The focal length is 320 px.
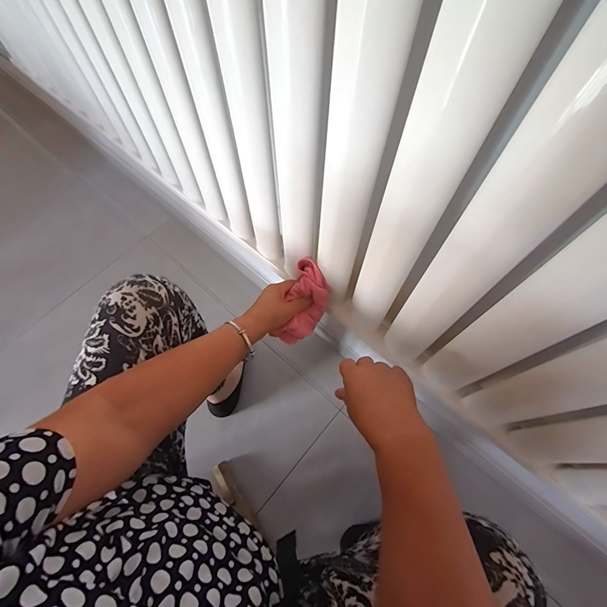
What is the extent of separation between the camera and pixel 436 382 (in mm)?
507

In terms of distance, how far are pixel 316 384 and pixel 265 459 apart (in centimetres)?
20.7

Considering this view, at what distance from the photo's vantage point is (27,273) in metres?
1.01

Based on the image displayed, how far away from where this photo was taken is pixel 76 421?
294 mm

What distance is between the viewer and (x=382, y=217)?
1.125ft

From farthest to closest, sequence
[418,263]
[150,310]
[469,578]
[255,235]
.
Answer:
[255,235]
[150,310]
[418,263]
[469,578]

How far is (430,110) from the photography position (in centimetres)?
23.1

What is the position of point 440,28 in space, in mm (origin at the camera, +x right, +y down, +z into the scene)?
(84, -168, 195)

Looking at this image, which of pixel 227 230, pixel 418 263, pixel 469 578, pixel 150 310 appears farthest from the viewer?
pixel 227 230

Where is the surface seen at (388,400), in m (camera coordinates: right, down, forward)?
(0.085, 0.097, 0.318)

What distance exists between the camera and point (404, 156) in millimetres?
273

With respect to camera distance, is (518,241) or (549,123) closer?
(549,123)

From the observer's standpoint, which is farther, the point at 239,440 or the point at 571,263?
the point at 239,440

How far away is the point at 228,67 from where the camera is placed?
1.120 feet

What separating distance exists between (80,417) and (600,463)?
562mm

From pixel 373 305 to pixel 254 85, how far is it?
1.037 feet

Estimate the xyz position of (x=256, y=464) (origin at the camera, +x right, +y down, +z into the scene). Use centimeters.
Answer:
(-10.8, 36.7, 73.0)

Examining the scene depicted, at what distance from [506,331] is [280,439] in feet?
1.90

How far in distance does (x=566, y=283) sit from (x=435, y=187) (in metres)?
0.12

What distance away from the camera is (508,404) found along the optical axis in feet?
1.36

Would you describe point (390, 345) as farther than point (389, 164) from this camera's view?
Yes

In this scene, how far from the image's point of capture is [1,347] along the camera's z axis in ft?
2.74

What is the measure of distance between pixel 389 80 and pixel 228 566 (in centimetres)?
44.5
